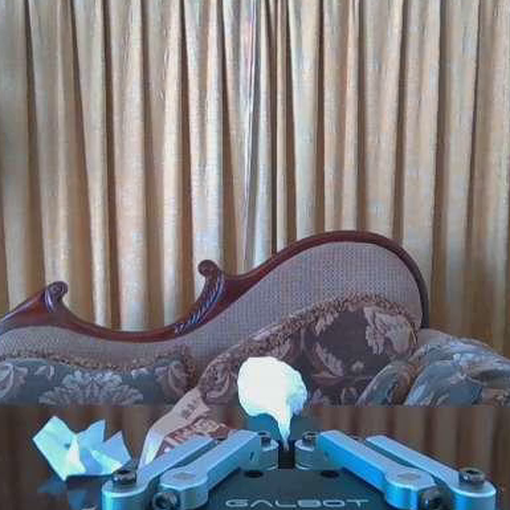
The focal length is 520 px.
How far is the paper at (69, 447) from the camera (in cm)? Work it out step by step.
Actual size: about 8.6 cm
Opposite edges: (38, 450), (124, 443)
Size in the image = sqrt((124 - 38)^2 + (450 - 443)^2) = 86 px
Depth = focal length * actual size / size in the image = 520 * 8.6 / 86 = 52.0 cm
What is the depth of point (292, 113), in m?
2.388
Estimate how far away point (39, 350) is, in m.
1.796
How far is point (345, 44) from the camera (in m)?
2.364
